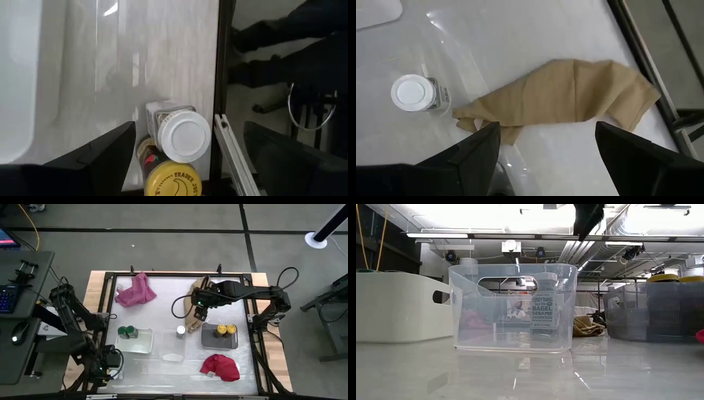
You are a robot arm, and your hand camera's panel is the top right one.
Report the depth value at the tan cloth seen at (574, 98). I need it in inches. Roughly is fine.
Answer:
14 in.
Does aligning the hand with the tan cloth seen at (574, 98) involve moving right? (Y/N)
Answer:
Y.
